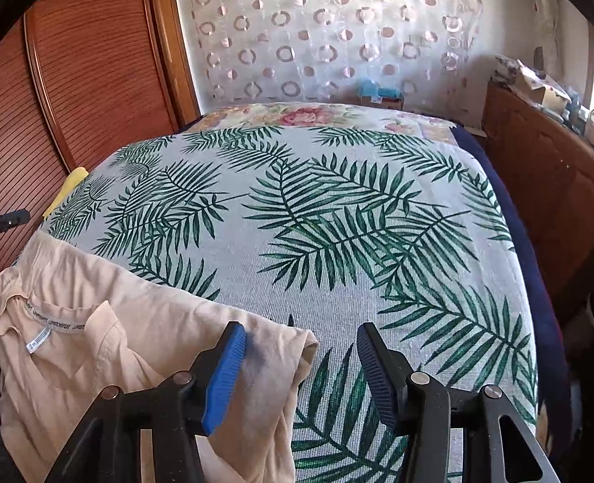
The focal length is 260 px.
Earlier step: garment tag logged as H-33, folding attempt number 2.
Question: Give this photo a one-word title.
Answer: Laundry

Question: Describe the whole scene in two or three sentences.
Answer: A beige garment lies at the left on a pale surface covered in fabric with a green leaf print, with black gripper jaws in the foreground, one with a blue part. Behind it are a floral patterned cloth and a pale curtain with rings and dots. Reddish-brown wooden panels stand on the left, and a wooden unit with assorted items on top is on the right.

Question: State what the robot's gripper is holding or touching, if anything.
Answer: The gripper's jaws are open with nothing clearly held between them, though the beige garment lies right by the left one.

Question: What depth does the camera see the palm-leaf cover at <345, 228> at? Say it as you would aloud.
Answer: twenty centimetres

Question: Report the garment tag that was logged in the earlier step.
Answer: The garment tag was logged as H-33.

